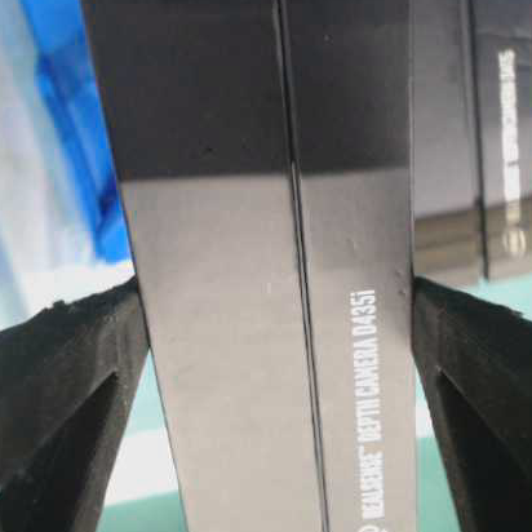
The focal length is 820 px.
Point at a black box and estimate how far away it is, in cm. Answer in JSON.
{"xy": [185, 40], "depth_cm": 12.9}
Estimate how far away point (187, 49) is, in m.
0.129
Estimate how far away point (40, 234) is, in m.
0.284
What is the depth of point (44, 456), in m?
0.131
